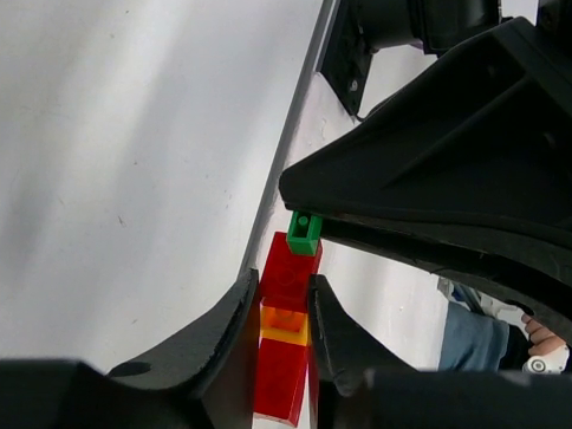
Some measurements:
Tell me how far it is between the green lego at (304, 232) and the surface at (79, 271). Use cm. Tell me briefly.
Around 14.4cm.

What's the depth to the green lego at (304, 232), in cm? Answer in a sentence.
I'd estimate 15.0cm.

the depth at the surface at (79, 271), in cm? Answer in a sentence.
The surface at (79, 271) sits about 23.9cm away.

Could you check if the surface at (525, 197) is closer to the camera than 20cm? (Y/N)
Y.

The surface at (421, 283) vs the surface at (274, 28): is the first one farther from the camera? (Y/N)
Y.

